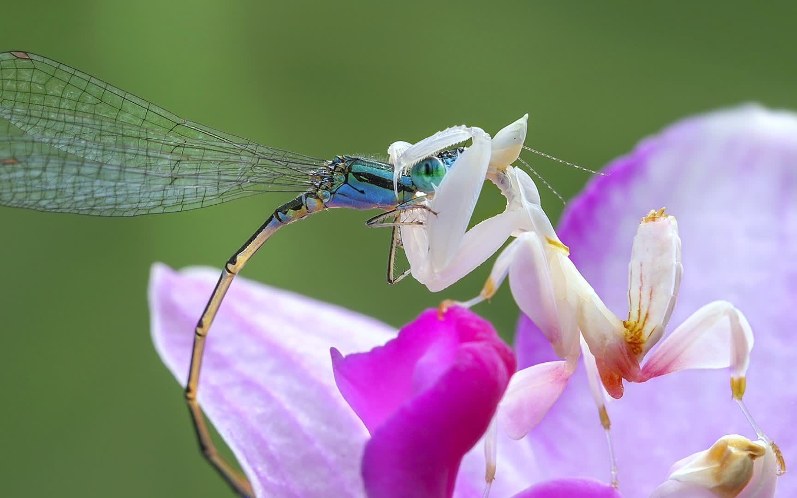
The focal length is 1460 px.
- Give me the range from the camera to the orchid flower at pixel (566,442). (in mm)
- 77 millimeters
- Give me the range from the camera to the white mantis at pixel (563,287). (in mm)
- 70 millimeters
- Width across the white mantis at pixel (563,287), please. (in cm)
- 1.5 centimeters
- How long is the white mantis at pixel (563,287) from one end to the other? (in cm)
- 2.4 centimeters
